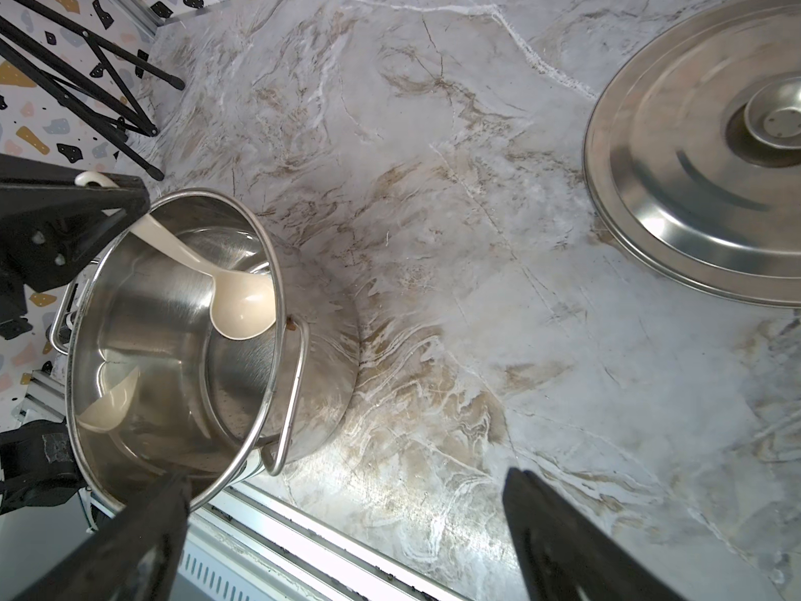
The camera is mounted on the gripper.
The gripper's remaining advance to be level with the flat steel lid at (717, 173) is 23.5 cm.
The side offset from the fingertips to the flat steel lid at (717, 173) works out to 30.2 cm right.
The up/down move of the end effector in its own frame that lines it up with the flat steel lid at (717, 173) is 4.4 cm up.
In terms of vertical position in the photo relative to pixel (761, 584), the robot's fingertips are further up.
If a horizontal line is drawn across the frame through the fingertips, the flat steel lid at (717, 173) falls above it.
